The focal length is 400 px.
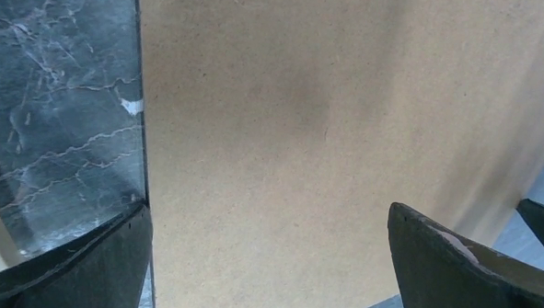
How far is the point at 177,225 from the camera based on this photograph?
16.0cm

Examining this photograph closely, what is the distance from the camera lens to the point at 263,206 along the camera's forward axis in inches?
7.03

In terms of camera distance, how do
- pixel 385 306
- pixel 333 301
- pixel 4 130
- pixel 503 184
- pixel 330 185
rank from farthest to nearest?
pixel 385 306
pixel 503 184
pixel 333 301
pixel 330 185
pixel 4 130

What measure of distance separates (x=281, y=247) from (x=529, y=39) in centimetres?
16.8

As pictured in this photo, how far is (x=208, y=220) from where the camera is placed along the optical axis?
167 mm

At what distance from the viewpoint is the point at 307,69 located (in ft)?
0.482

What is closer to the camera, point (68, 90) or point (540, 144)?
point (68, 90)

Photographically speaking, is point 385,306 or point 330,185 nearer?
point 330,185

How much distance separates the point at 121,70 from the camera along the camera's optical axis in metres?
0.117

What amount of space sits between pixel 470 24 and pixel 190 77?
0.423 ft

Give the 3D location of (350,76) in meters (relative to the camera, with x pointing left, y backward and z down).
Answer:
(-0.031, -0.159, -0.031)

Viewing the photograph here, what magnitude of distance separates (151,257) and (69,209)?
0.043 m

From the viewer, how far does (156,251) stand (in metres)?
0.163

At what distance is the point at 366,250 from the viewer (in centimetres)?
24.9

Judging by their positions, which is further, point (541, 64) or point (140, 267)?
point (541, 64)

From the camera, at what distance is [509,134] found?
254 mm

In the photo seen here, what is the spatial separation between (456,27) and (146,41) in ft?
0.431

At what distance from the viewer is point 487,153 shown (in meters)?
0.253

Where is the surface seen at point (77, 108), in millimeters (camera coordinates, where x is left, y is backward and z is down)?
(57, -117, -13)

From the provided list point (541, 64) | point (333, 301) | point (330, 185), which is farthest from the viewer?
point (333, 301)

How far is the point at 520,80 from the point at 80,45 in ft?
0.738

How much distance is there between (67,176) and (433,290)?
11.5 centimetres

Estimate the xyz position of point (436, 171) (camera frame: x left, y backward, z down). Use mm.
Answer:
(-98, -235, 10)
